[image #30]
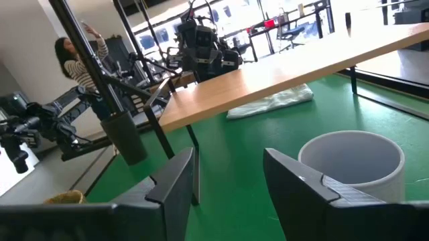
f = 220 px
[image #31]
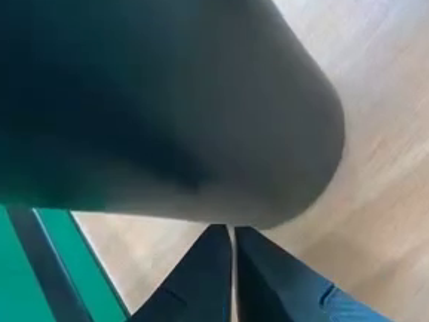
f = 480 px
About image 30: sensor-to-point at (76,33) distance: 66.7 centimetres
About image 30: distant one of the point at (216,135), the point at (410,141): the point at (216,135)
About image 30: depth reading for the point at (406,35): 28.8 centimetres
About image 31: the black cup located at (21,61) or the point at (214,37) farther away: the point at (214,37)
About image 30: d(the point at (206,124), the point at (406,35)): 48.8 centimetres
